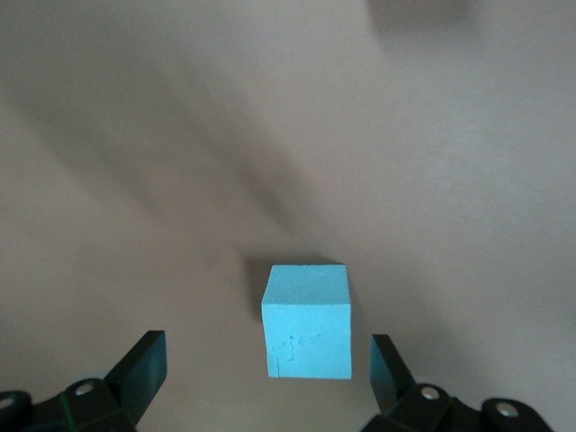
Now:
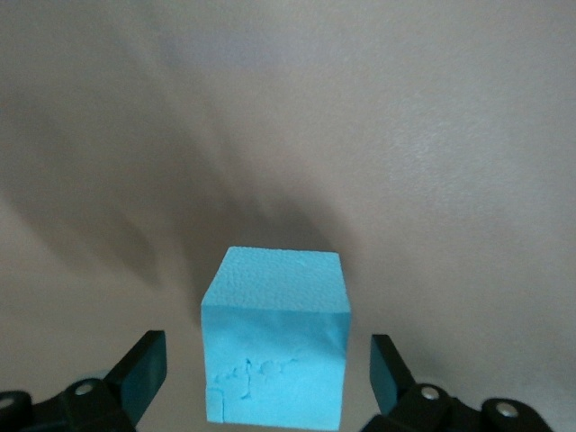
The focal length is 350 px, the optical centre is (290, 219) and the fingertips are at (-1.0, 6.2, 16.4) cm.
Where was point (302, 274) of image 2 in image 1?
[321, 281]
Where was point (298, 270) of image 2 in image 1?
[318, 279]
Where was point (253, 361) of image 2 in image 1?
[294, 337]
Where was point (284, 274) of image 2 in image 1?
[309, 282]
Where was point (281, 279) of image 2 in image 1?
[307, 285]
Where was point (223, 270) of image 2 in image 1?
[271, 282]
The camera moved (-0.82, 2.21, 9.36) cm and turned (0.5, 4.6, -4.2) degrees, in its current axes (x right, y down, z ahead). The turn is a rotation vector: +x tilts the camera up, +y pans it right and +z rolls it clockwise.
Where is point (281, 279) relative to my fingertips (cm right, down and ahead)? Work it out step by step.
Same point in image 1: (307, 285)
Lens distortion: small
Without the rotation = (307, 285) rotated by (-0.5, -4.6, 4.2) degrees = (274, 288)
Shift in y = 288 − 279 = 9 px, too small to triangulate
Estimated depth ≈ 15.0 cm
Right of the camera = (x − centre x) × depth / focal length = (281 − 290) × 15.0 / 350 = -0.4 cm
Down from the camera = (y − centre y) × depth / focal length = (279 − 219) × 15.0 / 350 = 2.6 cm
From the fingertips = (right, down, depth) − fingertips = (-0.4, 2.6, 15.0) − (-1.0, 6.2, 16.4) = (0.6, -3.6, -1.4) cm
If I closed now, would that point be between the fingertips? no
